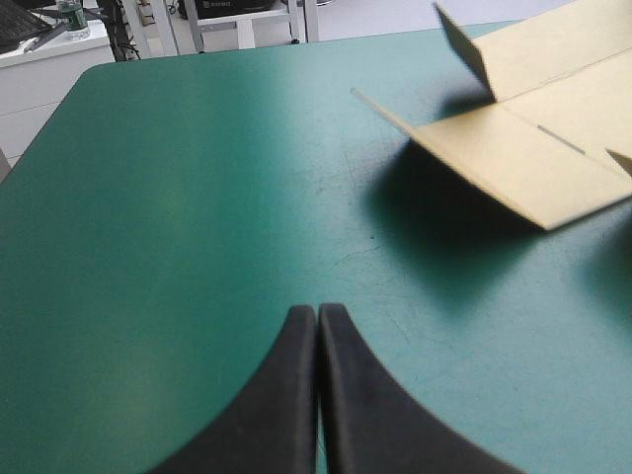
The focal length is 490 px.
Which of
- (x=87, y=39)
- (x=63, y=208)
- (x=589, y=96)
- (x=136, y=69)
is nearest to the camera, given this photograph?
(x=63, y=208)

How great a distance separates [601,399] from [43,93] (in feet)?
5.243

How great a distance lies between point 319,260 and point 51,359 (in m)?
0.193

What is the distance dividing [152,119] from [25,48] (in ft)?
3.642

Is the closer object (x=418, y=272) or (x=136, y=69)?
(x=418, y=272)

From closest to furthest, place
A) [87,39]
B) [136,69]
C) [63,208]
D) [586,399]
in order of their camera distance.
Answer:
[586,399], [63,208], [136,69], [87,39]

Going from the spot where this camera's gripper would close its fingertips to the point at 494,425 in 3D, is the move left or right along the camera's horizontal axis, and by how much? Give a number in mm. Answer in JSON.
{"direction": "right", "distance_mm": 97}

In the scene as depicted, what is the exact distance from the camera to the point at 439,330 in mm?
316

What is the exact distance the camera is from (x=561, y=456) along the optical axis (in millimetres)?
251

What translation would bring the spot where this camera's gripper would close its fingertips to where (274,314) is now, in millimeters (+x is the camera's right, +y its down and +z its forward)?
(-28, 39, 217)

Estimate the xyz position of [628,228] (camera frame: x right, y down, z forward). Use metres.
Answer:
(0.240, 0.012, 0.375)

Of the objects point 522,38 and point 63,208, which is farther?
point 522,38

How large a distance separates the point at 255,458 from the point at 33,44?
167.5 cm

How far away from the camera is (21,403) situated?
0.300 meters

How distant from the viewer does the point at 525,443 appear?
25.7 cm

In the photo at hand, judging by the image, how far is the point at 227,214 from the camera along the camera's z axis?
16.82 inches

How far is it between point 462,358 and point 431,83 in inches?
15.29

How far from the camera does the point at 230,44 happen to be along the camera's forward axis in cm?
286.6

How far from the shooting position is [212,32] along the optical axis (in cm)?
297.0

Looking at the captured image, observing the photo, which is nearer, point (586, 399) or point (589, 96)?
point (586, 399)

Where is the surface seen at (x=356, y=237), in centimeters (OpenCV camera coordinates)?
(3.6, 2.0, 39.0)

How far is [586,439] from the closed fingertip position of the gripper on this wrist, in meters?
0.215

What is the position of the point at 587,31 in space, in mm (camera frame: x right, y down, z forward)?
(347, -230, 625)

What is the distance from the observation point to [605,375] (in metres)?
0.283

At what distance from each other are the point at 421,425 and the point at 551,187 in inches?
15.86

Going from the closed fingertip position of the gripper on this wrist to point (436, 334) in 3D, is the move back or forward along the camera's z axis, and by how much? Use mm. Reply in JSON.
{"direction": "forward", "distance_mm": 194}

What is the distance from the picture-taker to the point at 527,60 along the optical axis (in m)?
0.588
